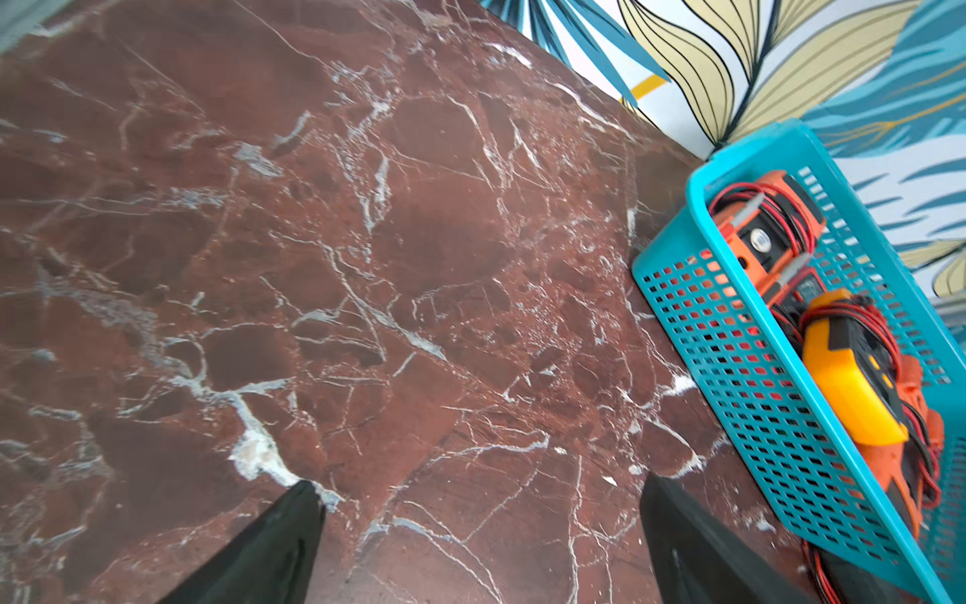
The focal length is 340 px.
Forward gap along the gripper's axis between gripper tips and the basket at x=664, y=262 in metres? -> Approximately 0.217 m.
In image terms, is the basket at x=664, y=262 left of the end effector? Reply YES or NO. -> NO.
